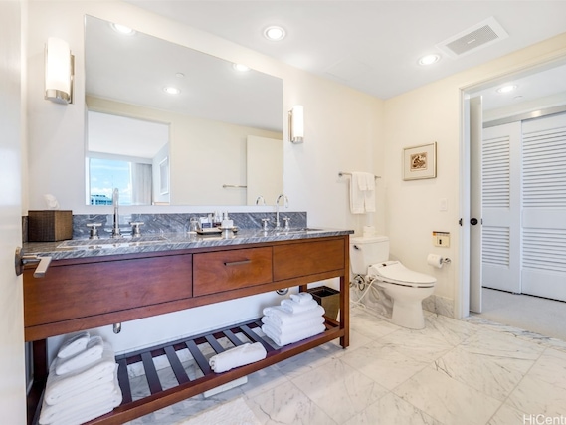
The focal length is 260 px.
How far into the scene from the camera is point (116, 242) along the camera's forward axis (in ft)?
4.33

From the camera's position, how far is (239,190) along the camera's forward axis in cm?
201

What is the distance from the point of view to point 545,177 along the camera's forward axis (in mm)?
2792

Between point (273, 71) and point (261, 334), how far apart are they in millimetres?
2049

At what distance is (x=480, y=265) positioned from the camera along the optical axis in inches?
96.9

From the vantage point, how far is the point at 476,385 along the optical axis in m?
1.46

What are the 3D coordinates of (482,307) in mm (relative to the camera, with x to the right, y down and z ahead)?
(1999, 946, 2609)

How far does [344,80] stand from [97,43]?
191cm

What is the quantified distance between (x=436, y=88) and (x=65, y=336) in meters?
3.36

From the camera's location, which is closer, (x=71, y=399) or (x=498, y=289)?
(x=71, y=399)

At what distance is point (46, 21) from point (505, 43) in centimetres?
295

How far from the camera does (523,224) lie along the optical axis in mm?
2937

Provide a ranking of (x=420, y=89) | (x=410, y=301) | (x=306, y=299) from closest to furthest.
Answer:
(x=306, y=299) → (x=410, y=301) → (x=420, y=89)

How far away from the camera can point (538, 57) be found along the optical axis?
1912 millimetres

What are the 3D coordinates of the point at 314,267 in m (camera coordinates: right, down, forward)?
(0.20, 0.35, 1.66)

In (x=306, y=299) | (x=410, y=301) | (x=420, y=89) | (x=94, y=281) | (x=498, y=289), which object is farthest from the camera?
(x=498, y=289)

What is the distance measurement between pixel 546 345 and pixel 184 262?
252 cm

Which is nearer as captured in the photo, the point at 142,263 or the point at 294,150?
the point at 142,263

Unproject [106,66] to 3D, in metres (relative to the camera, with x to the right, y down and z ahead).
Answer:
(-1.04, -0.86, 1.57)

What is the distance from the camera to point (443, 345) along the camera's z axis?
188cm

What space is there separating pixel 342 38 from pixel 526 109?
250cm

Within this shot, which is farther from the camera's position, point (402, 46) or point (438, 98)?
point (438, 98)

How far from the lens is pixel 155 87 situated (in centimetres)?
173
